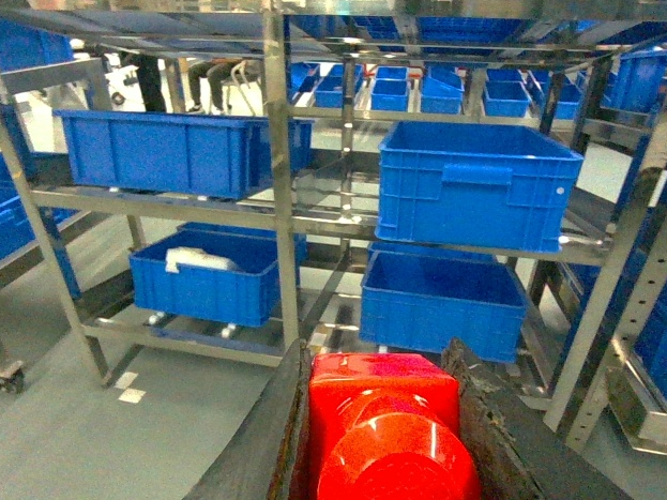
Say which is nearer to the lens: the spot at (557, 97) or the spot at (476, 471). It's the spot at (476, 471).
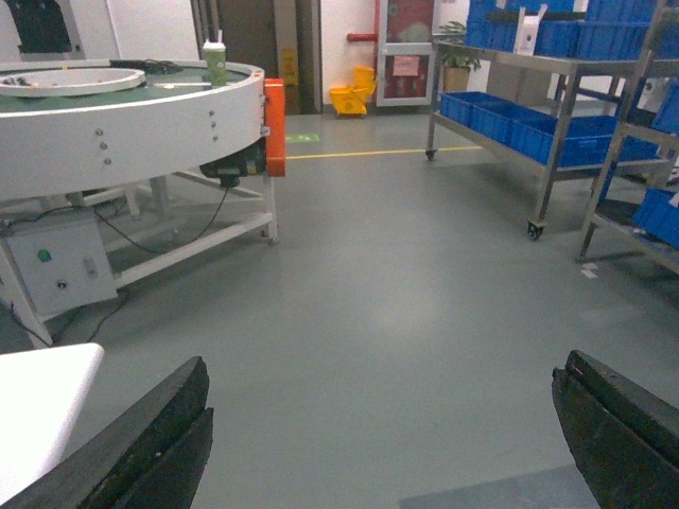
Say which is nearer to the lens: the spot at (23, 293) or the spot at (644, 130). It's the spot at (23, 293).
